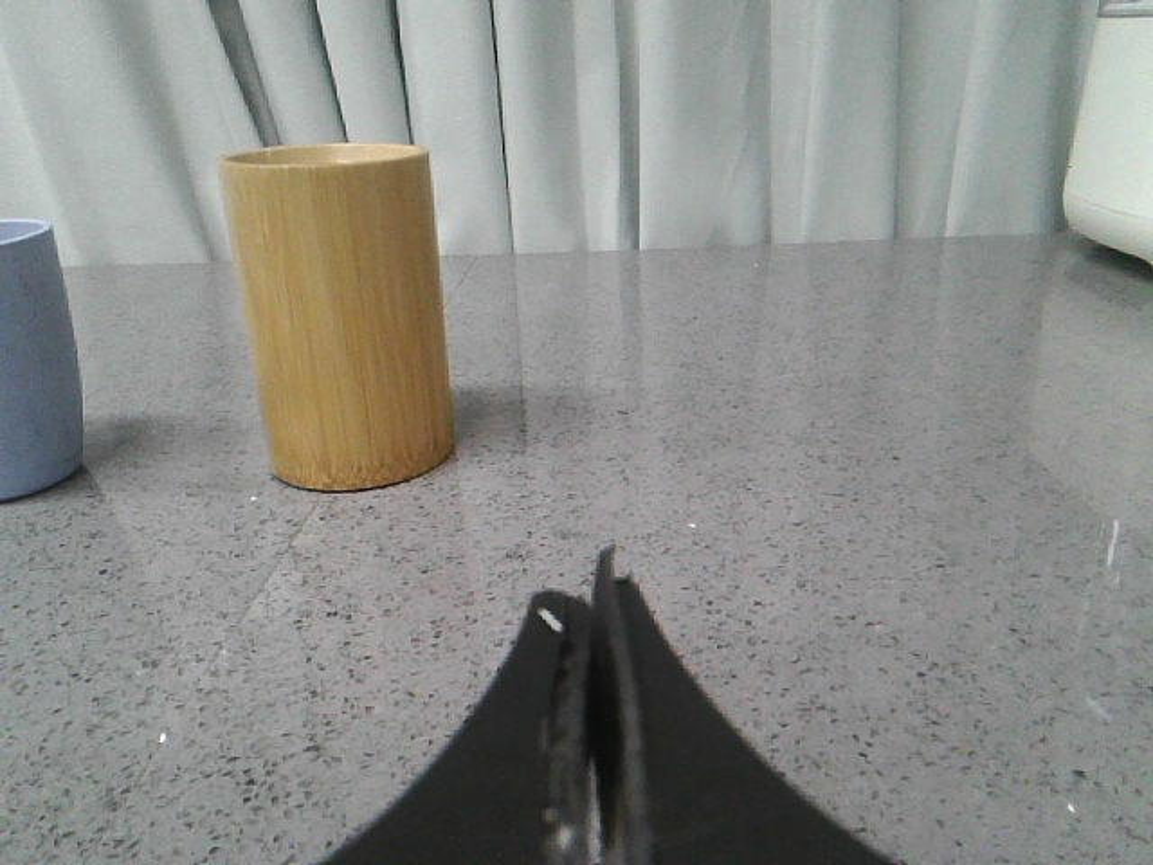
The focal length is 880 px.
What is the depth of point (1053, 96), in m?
0.687
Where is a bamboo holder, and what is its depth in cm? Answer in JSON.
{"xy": [334, 224], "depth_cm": 32.3}
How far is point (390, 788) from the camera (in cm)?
21.9
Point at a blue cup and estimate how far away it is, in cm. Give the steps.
Pixel: (42, 404)
Edges: (41, 222), (41, 489)
Span in the image = 489 - 222 = 267 px
Actual span ≈ 11.0 cm
Depth = focal length × actual span / span in the image = 880 × 11.0 / 267 = 36.3 cm
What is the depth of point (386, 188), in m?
0.328
